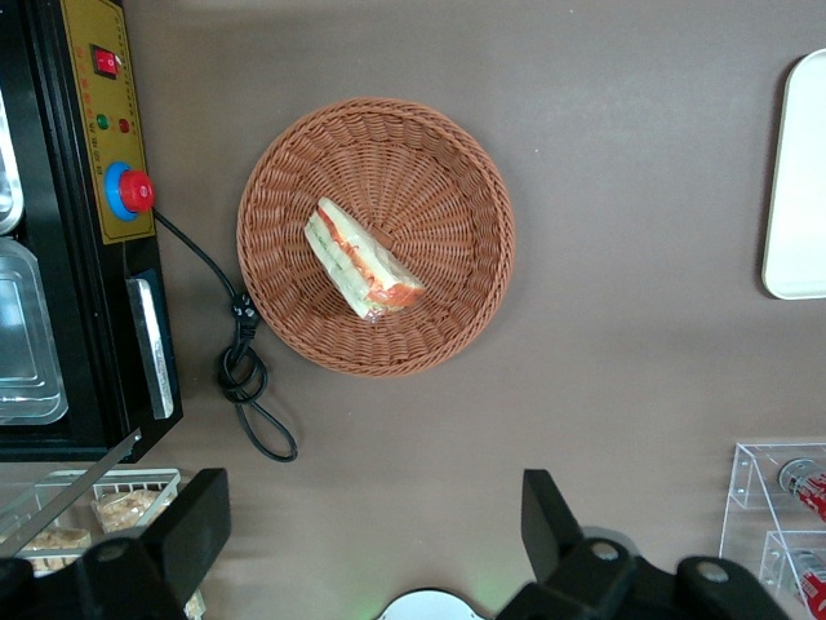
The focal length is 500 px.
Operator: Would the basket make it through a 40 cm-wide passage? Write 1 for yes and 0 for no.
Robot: 1
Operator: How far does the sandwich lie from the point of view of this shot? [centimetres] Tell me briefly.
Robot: 48.3 cm or so.
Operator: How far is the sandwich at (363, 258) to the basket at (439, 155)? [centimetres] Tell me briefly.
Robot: Approximately 14.6 cm.
